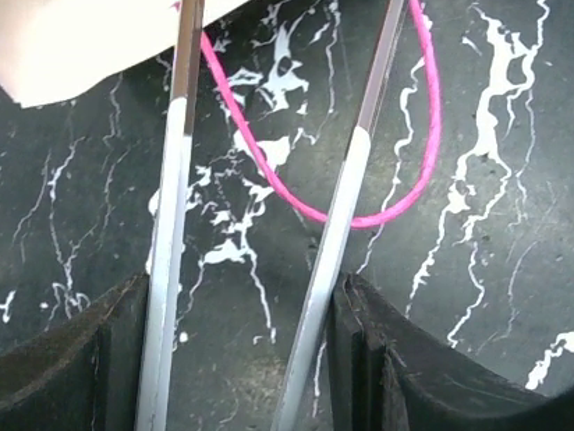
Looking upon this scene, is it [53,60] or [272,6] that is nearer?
[53,60]

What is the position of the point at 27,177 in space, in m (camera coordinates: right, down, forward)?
(-0.130, -0.019, 0.298)

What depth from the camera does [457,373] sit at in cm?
8.7

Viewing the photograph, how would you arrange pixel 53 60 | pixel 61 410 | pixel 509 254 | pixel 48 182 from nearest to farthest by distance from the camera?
pixel 61 410 → pixel 53 60 → pixel 509 254 → pixel 48 182

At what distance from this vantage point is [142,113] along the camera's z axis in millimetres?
293

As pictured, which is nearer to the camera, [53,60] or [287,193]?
[53,60]

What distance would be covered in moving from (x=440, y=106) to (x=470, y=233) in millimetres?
60

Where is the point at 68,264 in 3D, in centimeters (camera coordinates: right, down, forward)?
(-10.7, 2.4, 29.5)

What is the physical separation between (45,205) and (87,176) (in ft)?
0.085

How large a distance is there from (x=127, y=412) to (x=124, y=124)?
0.624ft

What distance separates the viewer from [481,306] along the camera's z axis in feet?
0.903

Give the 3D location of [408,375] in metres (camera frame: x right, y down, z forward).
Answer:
(0.017, 0.022, 0.084)

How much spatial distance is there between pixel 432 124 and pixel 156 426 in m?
0.194

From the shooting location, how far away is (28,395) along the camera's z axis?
0.255 feet

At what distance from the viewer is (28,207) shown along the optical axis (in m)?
0.297

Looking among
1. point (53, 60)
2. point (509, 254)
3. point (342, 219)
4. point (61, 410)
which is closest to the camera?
point (61, 410)

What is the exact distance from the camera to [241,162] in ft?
0.944

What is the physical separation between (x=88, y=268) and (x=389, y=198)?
14.9 centimetres

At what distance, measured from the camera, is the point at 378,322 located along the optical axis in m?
0.112

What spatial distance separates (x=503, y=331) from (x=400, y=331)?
0.187 metres

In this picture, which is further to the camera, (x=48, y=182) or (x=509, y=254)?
(x=48, y=182)

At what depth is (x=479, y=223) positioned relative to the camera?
0.907 ft

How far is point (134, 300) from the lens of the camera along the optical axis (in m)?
0.136
